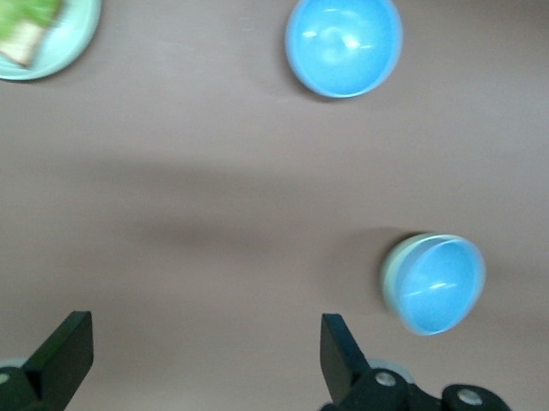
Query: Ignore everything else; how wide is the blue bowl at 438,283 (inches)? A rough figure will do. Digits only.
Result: 5
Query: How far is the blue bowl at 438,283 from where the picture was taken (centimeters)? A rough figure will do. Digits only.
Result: 57
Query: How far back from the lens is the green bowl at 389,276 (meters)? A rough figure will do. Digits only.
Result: 0.53
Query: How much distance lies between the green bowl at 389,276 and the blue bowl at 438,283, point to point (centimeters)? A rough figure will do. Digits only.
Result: 10
